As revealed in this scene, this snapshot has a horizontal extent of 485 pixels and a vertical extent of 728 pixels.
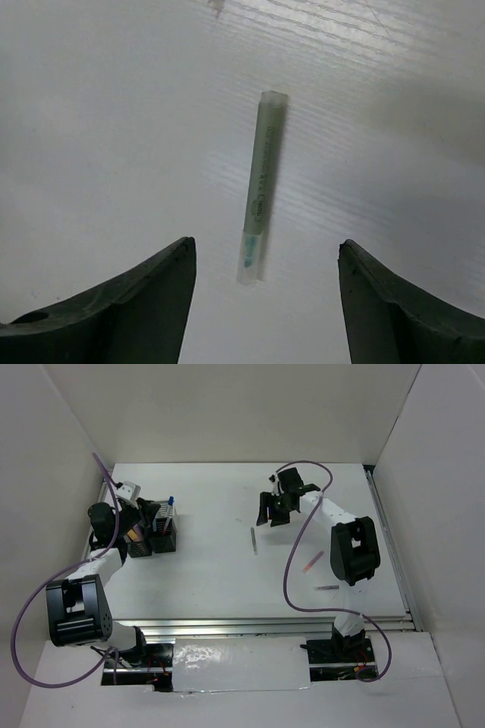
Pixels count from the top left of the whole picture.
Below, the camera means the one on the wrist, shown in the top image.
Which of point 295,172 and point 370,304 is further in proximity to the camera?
point 295,172

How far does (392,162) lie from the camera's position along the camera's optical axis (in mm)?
183

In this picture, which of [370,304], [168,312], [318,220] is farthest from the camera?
[318,220]

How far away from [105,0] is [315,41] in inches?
5.12

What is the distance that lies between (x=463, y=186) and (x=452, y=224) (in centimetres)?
2.0

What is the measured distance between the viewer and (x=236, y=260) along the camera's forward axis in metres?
0.254

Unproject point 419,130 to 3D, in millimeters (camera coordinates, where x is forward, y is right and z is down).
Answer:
(173, 80, -23)

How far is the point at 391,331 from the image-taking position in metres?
0.073

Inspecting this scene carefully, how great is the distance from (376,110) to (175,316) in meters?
0.125

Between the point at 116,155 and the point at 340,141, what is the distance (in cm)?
15.6

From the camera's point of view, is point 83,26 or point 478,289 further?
point 83,26

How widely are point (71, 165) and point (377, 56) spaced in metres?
0.231

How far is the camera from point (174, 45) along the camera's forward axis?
224 mm

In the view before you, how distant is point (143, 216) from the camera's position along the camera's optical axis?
0.282 metres

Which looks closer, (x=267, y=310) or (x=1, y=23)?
(x=267, y=310)

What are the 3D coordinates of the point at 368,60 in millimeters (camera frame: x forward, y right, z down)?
(175, 57, -55)

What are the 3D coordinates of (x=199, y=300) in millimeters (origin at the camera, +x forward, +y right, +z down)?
(284, -31, 84)

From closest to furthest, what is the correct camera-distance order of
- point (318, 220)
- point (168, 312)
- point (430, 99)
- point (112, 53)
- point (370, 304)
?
point (370, 304) < point (168, 312) < point (430, 99) < point (318, 220) < point (112, 53)

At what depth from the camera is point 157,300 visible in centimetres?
10.6

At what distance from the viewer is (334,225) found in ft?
0.689

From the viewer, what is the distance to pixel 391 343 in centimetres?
7.3

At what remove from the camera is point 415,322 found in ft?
0.225
